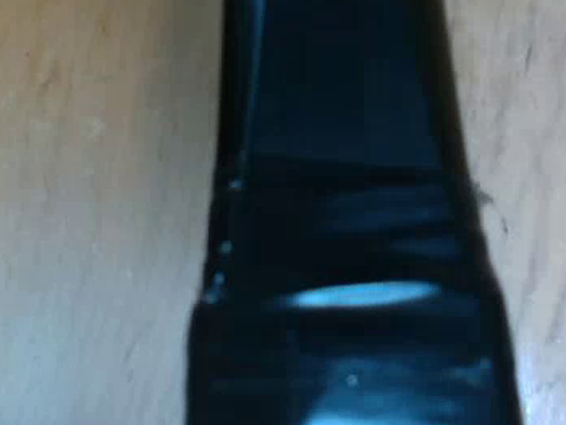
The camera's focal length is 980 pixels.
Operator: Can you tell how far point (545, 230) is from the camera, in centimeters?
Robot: I'd say 23 cm.
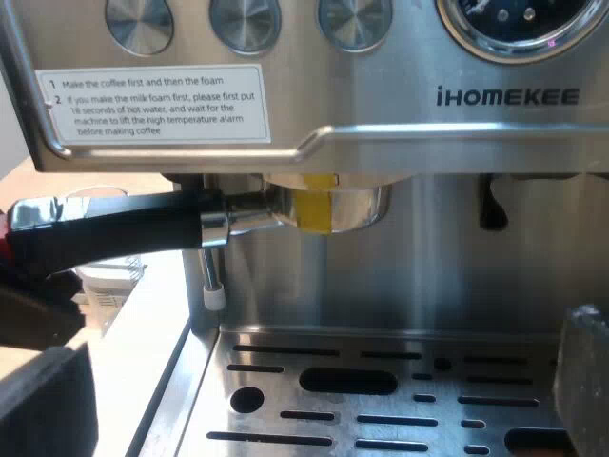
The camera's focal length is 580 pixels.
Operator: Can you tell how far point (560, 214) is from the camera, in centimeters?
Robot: I'd say 31 cm.
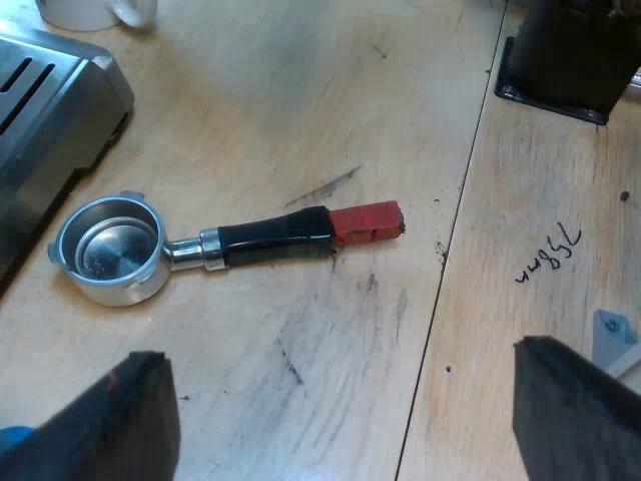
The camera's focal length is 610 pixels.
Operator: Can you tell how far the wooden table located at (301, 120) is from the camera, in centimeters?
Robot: I'd say 47 cm.
